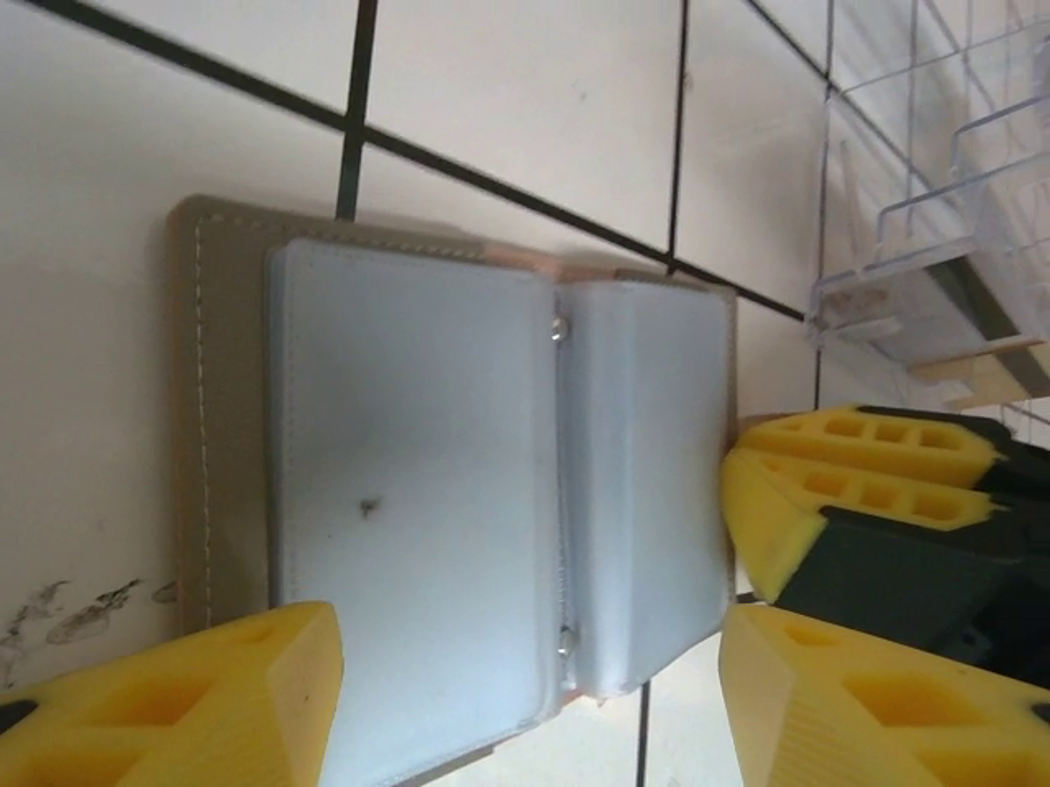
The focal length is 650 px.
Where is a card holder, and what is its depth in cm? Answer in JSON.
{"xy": [497, 443], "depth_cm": 13.2}
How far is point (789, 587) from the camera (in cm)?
16.0
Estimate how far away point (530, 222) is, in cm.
14.8
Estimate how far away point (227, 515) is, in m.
0.102
